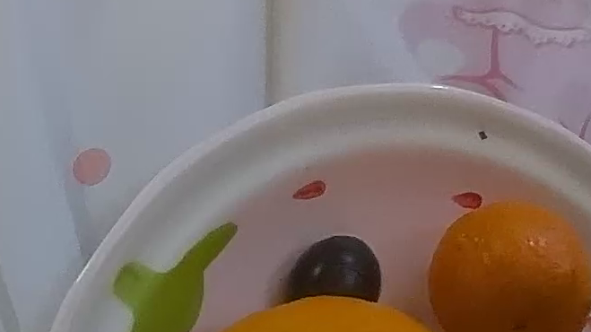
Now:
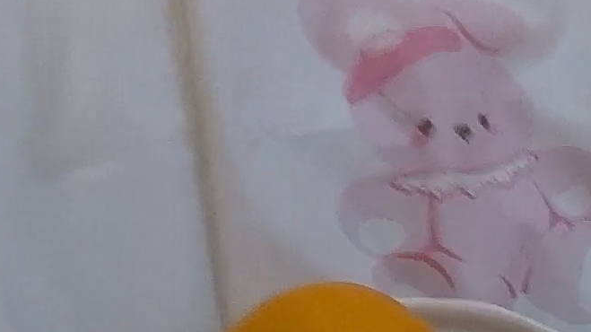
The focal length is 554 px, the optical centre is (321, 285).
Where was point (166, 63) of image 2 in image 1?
out of view
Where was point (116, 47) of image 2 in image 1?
out of view
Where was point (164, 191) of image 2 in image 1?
out of view
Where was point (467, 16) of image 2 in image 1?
out of view
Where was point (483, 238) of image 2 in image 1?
[543, 82]
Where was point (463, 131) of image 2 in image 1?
out of view
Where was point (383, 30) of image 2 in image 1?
out of view
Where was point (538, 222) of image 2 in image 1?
out of view
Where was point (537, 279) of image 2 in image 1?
out of view
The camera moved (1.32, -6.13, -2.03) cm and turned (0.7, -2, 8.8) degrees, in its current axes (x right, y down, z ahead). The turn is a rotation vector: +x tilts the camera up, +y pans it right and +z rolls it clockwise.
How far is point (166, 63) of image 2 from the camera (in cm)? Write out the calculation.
Same point in image 1: out of view, so can't triangulate
Depth ≈ 17.6 cm
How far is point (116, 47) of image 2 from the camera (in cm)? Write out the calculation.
Same point in image 1: out of view, so can't triangulate
Depth ≈ 17.6 cm
